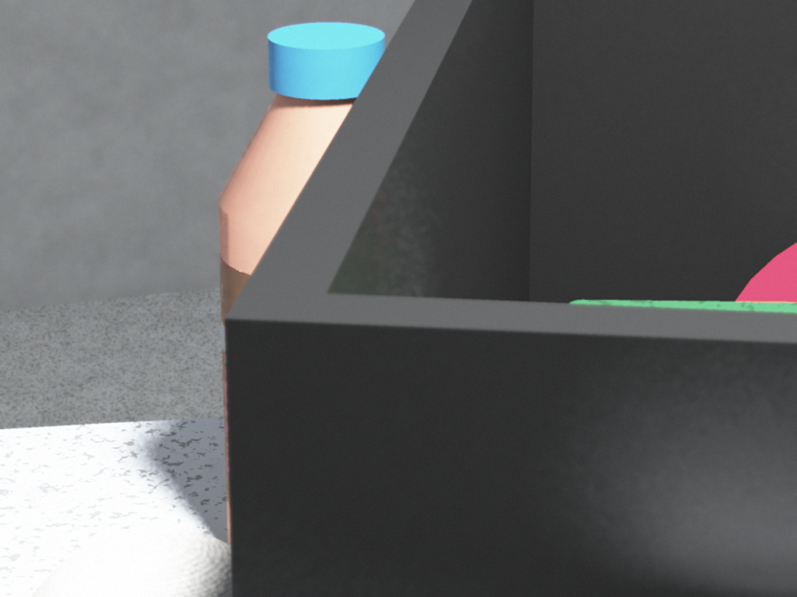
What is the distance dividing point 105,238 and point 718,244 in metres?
2.78

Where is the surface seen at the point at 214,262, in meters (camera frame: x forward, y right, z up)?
(3.540, -0.262, 0.052)

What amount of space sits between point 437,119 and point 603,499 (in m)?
0.16

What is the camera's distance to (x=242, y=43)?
3.45m

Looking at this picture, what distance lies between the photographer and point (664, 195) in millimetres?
742

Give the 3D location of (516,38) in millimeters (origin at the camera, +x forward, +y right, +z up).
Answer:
(674, 32, 71)

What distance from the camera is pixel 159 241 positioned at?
3.50m

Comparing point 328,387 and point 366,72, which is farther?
point 366,72

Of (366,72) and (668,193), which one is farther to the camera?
(668,193)

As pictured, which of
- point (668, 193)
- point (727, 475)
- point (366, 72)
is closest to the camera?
point (727, 475)

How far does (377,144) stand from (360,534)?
0.329ft

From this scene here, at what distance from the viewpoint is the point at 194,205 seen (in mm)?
3503

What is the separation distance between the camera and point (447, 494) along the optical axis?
0.36 meters

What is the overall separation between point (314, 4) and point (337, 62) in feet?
9.39

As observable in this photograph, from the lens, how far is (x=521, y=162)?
2.317ft

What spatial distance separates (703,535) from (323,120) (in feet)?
0.97

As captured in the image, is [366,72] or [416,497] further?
[366,72]

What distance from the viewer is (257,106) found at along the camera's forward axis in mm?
3487

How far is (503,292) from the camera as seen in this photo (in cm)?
66.7

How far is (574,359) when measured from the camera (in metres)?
0.35

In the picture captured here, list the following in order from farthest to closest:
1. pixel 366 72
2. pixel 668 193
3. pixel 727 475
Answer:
pixel 668 193, pixel 366 72, pixel 727 475

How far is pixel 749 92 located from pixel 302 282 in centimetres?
38.2

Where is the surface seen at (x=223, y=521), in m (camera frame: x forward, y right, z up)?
(0.699, -0.049, -0.063)
